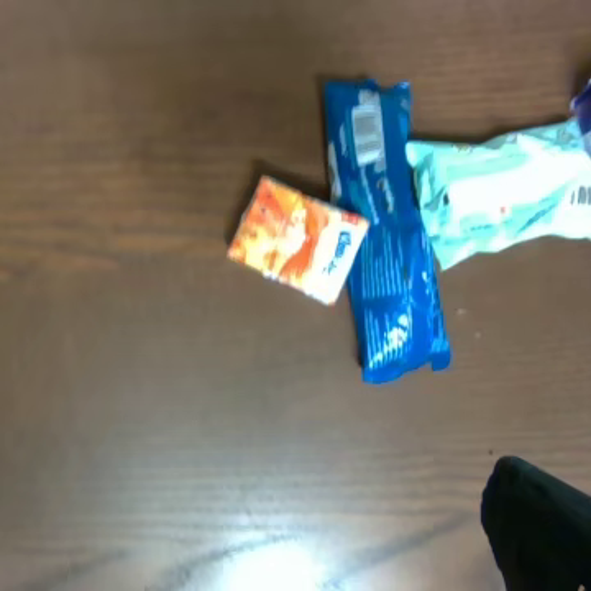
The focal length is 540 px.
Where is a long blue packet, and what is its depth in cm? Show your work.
Location: (393, 284)
Edges: (361, 80), (407, 370)
Apparent size = √((407 − 361)² + (370 − 80)²) = 294 px
Real size ≈ 18.2 cm
Distance = focal length × real size / apparent size = 540 × 18.2 / 294 = 33.4 cm
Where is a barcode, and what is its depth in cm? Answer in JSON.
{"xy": [366, 130], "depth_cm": 31.6}
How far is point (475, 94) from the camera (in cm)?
35.1
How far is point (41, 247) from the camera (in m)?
0.347
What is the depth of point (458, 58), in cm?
35.3
